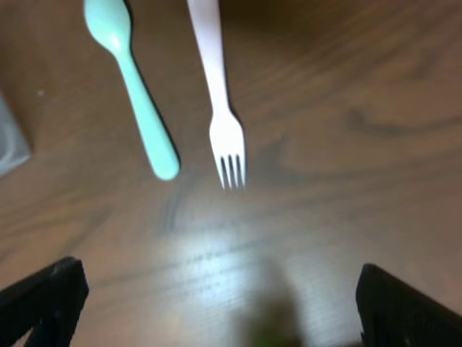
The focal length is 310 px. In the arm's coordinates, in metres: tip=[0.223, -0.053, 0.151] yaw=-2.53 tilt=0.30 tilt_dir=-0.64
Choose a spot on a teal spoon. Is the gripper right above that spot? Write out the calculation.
Teal spoon: pixel (107, 14)
Spot straight below the gripper: (236, 187)
Gap right in the image ≈ -0.097 m
Gap up in the image ≈ 0.129 m
Image right, in the arm's axes = (cos(yaw), sin(yaw)) = (cos(-2.53), sin(-2.53)) = (-0.819, -0.574)
Image up, in the arm's axes = (-sin(yaw), cos(yaw)) = (0.574, -0.819)
Move = gap right × image right + gap up × image up = -0.097 × (-0.819, -0.574) + 0.129 × (0.574, -0.819) = (0.153, -0.050) m
Target = tip + move = (0.223, -0.053) + (0.153, -0.050) = (0.376, -0.103) m
Distance to move = √(0.153² + (-0.050)²) = 0.161 m
Lined up (within 0.02 m)? 0.161 ≥ 0.02, so no
